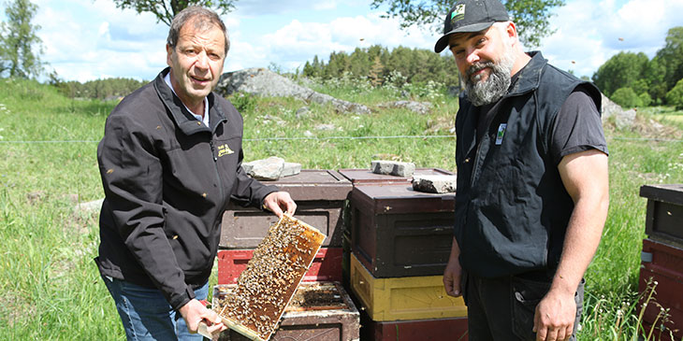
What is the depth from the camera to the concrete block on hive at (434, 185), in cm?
272.1
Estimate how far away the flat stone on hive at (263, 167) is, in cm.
314.6
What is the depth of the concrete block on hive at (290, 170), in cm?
334.4
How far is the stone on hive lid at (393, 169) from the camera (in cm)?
356.2
